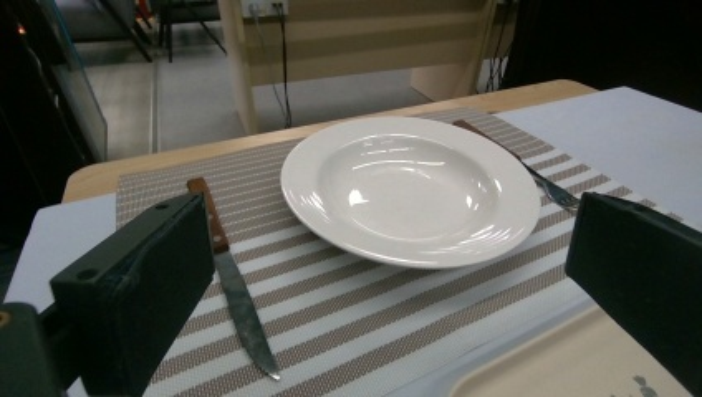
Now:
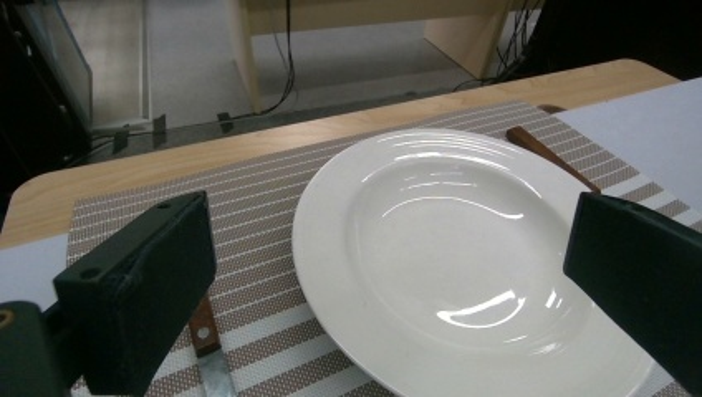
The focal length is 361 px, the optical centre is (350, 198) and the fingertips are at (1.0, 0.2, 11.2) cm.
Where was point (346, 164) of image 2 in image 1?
[318, 141]
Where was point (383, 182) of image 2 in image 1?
[346, 151]
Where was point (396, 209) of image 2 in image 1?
[357, 168]
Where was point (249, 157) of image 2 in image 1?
[248, 151]
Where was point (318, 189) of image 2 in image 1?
[297, 155]
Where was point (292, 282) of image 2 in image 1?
[285, 215]
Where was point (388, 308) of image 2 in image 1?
[353, 220]
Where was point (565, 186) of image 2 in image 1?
[484, 146]
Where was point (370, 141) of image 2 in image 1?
[334, 127]
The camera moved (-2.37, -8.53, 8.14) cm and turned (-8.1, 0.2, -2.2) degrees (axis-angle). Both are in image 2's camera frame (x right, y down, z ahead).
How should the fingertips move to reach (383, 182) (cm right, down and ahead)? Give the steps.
In image 1: (346, 151)
Lens distortion: small
Without the rotation = (346, 151) rotated by (8.1, -0.2, 2.2) degrees = (347, 98)
Shift in y = 98 - 182 = -84 px
Pixels from centre = 98 - 198 = -100 px
Depth = (focal length * move down - pixels from centre * move ahead) / shift = (361 * (-8.53) - (-100) * 8.14) / (-84) = (-3079.33 - (-814)) / (-84) = -2265.33 / (-84) = 27.0 cm
Right of the camera = (x - centre x) * depth / focal length = (383 - 350) * 27.0 / 361 = 2.5 cm
Down from the camera = (y - centre y) * depth / focal length = (182 - 198) * 27.0 / 361 = -1.2 cm
From the fingertips = (right, down, depth) - fingertips = (2.5, -1.2, 27.0) - (1.0, 0.2, 11.2) = (1.5, -1.4, 15.8) cm
Between the fingers? no
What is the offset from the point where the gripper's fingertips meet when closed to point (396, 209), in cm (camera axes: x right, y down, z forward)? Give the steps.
In image 1: (357, 168)
Lens distortion: small
Without the rotation = (357, 168) rotated by (8.1, -0.2, 2.2) degrees = (358, 116)
Shift in y = 116 - 209 = -93 px
Pixels from centre = 116 - 198 = -82 px
Depth = (focal length * move down - pixels from centre * move ahead) / shift = (361 * (-8.53) - (-82) * 8.14) / (-93) = (-3079.33 - (-667.48)) / (-93) = -2411.85 / (-93) = 25.9 cm
Right of the camera = (x - centre x) * depth / focal length = (396 - 350) * 25.9 / 361 = 3.3 cm
Down from the camera = (y - centre y) * depth / focal length = (209 - 198) * 25.9 / 361 = 0.8 cm
From the fingertips = (right, down, depth) - fingertips = (3.3, 0.8, 25.9) - (1.0, 0.2, 11.2) = (2.3, 0.6, 14.7) cm
Between the fingers? no
